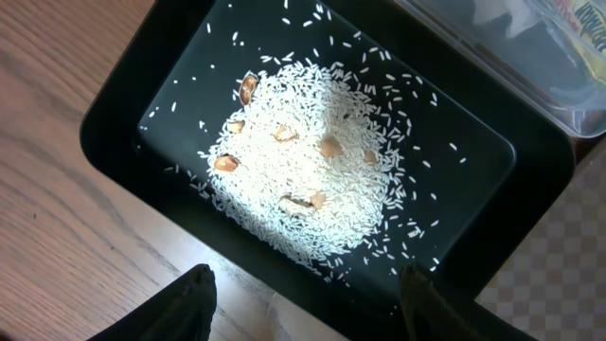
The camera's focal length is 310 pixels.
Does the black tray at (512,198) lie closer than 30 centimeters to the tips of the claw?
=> yes
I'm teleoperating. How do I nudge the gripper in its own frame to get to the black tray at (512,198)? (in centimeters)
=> right 15.0, then down 4.2, then forward 11.9
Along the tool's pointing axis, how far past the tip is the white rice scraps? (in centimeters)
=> 13.1
